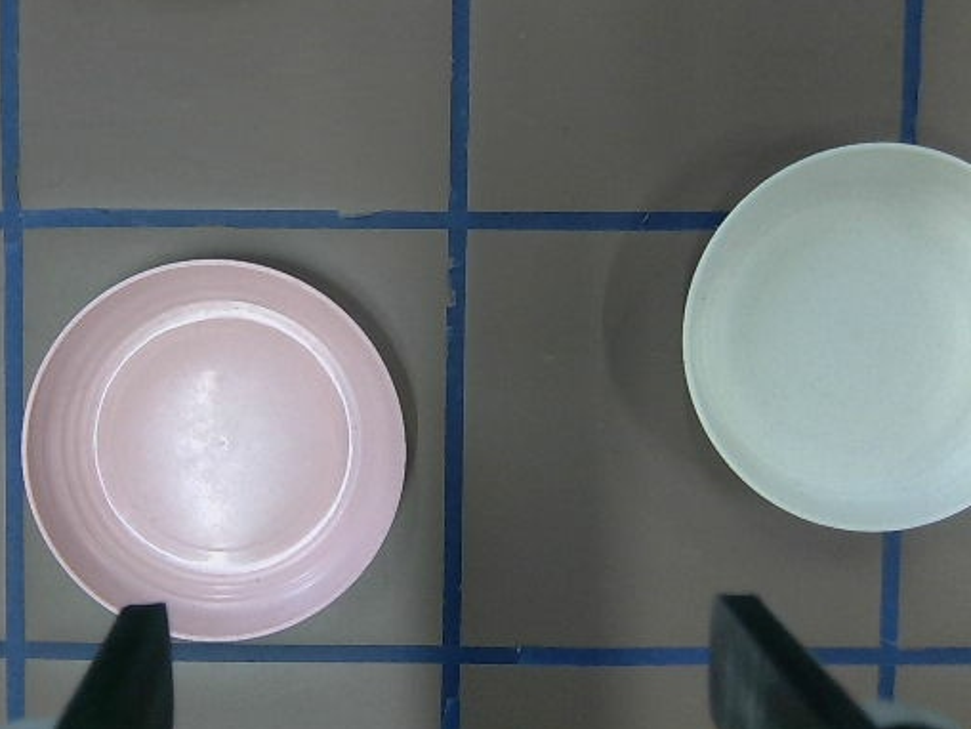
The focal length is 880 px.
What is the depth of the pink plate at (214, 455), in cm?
47.0
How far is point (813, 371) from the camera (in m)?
0.479
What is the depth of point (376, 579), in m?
0.494
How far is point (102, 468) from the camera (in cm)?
48.8
